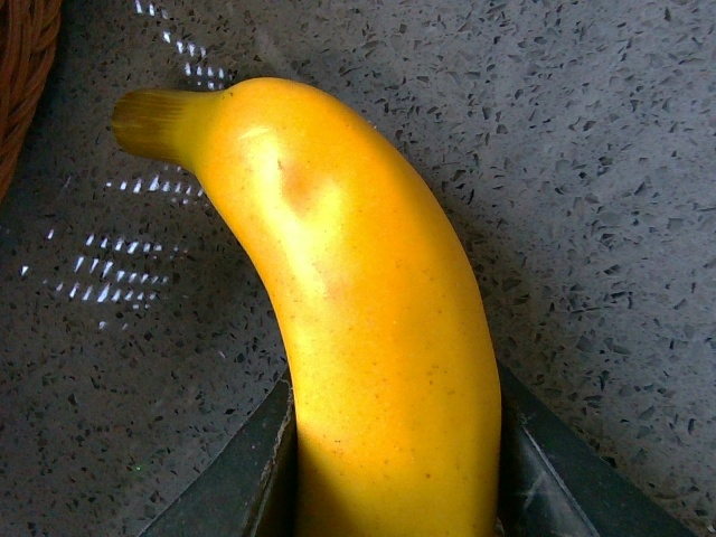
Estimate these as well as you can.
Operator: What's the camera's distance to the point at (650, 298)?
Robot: 97 mm
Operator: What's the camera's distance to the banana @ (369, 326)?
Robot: 69 mm
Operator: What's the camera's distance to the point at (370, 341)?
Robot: 69 mm
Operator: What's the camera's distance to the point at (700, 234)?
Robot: 96 mm
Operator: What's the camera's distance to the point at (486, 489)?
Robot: 68 mm
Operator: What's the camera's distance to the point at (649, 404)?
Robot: 96 mm
